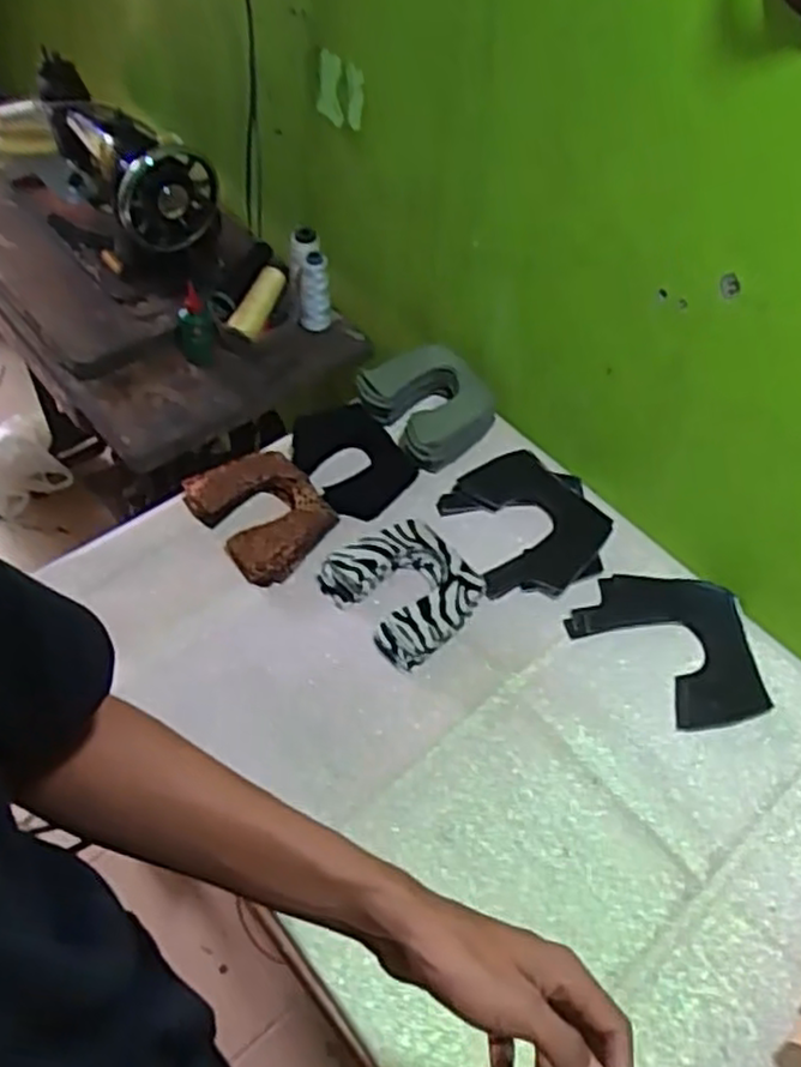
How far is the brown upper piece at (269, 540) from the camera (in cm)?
99.0
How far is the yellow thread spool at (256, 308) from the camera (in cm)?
115.4
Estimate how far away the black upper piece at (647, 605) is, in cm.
92.4
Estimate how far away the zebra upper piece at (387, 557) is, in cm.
93.9
